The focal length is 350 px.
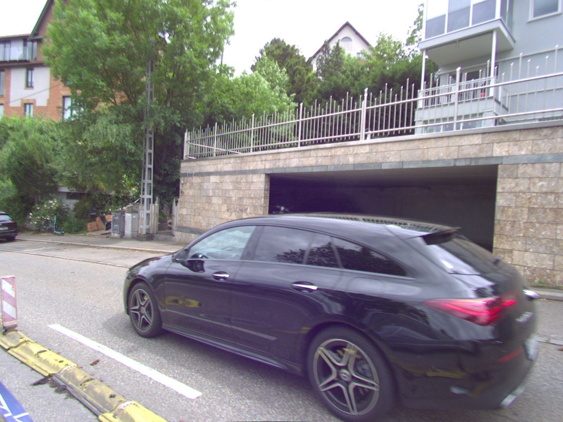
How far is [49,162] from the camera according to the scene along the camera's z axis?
1962 cm

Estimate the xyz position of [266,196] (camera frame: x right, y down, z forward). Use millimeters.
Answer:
(-459, -454, 11084)

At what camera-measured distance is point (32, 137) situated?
18.9m

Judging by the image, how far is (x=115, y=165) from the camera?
15.0 metres

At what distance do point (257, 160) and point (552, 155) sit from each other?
7491mm

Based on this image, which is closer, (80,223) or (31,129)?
(80,223)

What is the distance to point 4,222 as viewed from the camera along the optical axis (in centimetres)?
1631

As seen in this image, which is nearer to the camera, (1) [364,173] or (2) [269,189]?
(1) [364,173]

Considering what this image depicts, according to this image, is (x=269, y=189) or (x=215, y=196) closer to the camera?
(x=269, y=189)

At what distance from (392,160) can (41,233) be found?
20521 mm

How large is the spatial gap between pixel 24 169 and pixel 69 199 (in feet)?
9.13

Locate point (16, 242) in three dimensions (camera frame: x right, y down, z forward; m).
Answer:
(-13.35, 1.52, 17.26)

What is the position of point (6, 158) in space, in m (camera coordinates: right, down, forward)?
(-17.13, -3.21, 21.33)

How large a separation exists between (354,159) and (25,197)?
73.5 feet

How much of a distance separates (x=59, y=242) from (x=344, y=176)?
12983mm

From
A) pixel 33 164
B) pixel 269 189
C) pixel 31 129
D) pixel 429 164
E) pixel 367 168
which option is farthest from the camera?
pixel 31 129

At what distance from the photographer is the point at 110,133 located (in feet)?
48.5

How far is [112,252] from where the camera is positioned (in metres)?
12.5

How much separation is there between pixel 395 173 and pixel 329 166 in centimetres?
188

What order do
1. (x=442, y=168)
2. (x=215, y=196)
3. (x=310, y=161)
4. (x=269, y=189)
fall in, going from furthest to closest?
1. (x=215, y=196)
2. (x=269, y=189)
3. (x=310, y=161)
4. (x=442, y=168)

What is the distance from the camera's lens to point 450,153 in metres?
7.23

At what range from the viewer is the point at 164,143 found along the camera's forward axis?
630 inches

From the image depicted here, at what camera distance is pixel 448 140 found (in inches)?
286
